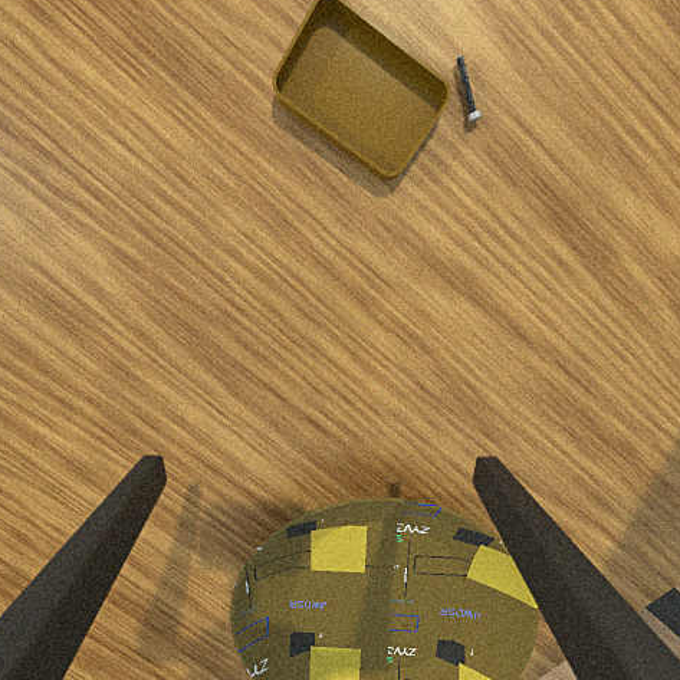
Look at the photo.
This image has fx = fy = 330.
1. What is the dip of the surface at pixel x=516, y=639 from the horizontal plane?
34 deg
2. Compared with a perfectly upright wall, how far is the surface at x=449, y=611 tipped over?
90 deg
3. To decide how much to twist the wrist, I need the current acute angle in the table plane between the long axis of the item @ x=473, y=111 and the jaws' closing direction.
70 deg
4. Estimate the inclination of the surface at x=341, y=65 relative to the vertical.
90 deg
